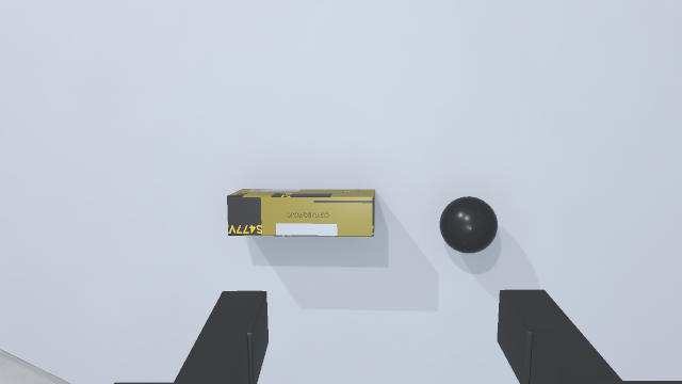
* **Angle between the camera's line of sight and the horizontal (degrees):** 81
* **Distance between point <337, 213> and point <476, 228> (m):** 0.094
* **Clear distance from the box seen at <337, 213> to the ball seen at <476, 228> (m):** 0.046
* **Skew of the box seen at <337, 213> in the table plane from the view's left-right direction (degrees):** 0
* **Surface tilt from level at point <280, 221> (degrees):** 0
